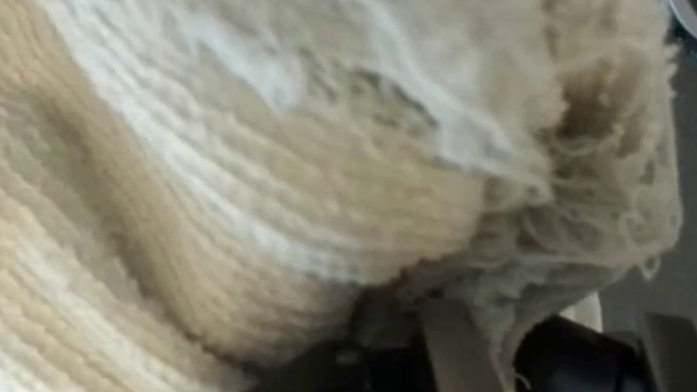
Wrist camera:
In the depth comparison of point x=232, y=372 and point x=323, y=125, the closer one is point x=323, y=125.
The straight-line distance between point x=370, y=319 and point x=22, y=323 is 0.074 m.
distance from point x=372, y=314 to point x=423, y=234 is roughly 0.024 m
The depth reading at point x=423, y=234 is 0.116 m.
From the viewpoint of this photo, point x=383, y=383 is 0.116 m away.
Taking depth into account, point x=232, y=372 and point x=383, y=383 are 0.035 m apart.
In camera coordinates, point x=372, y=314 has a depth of 0.131 m.
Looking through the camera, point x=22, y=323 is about 0.138 m away.
